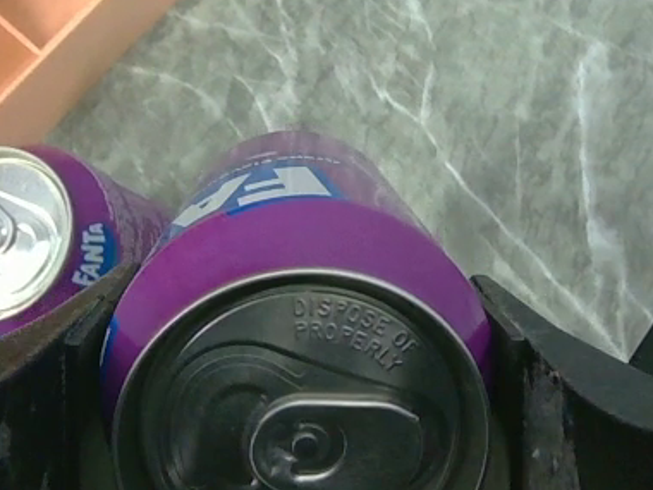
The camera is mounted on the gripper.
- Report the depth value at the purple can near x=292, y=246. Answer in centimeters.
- From the lens, the purple can near x=292, y=246 is about 10.2 cm away.
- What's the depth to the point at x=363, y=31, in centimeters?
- The range from the camera to the point at x=363, y=31 is 31.9 cm.
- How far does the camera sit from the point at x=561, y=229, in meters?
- The depth of the point at x=561, y=229 is 0.294 m.
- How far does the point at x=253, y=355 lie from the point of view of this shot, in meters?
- In camera coordinates, the point at x=253, y=355 has a depth of 0.097 m.
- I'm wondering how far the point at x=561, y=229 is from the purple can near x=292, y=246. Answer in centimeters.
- Going straight from the purple can near x=292, y=246 to the point at x=561, y=229 covers 22.0 cm.
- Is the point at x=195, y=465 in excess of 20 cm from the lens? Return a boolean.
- false
